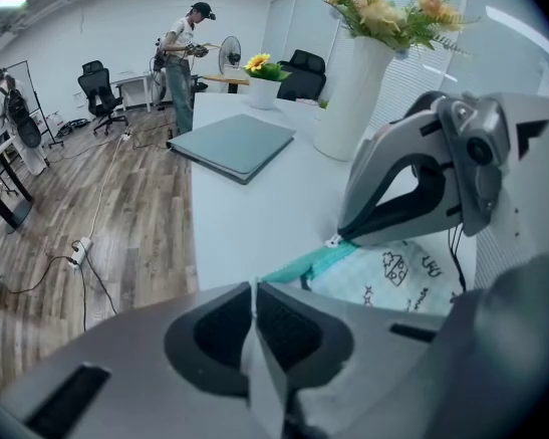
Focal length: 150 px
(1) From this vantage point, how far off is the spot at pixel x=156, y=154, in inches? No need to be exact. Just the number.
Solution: 48
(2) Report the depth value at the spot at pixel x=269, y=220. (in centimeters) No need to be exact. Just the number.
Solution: 15
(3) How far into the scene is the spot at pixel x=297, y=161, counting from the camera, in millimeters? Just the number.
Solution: 244
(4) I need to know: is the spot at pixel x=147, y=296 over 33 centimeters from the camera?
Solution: yes
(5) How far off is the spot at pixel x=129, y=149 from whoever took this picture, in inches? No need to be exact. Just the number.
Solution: 46
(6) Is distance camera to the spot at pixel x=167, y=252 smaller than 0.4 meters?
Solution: no
